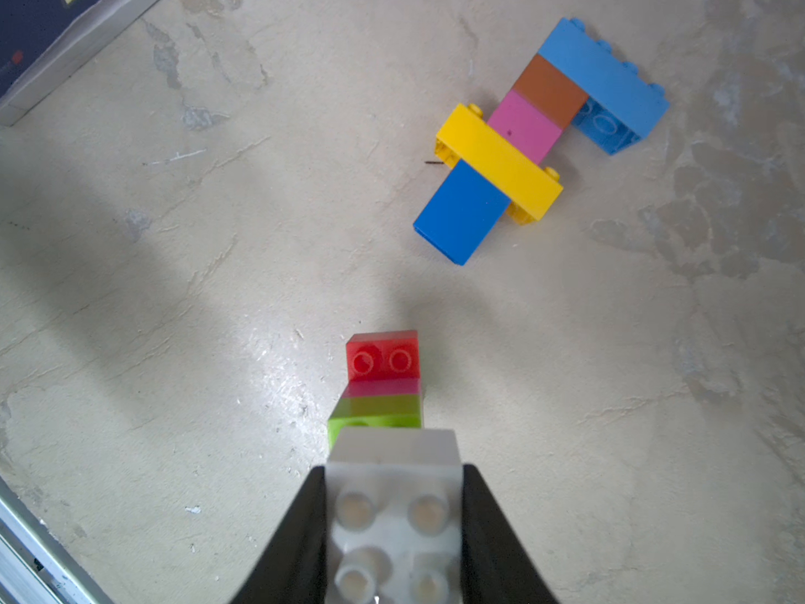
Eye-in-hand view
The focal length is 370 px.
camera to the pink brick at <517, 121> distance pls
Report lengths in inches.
About 7.1 inches
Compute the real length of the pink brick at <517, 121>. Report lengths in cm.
About 3.1 centimeters
